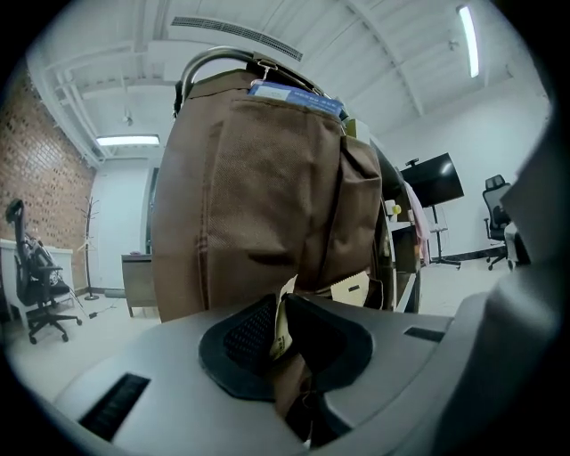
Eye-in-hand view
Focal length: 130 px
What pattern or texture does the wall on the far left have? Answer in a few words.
Brown brick pattern
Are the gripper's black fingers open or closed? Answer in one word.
Open
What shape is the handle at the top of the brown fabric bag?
The handle is a curved arch.
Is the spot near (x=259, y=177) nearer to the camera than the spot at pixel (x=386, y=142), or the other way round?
the spot near (x=259, y=177)
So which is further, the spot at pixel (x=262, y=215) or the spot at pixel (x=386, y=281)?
the spot at pixel (x=386, y=281)
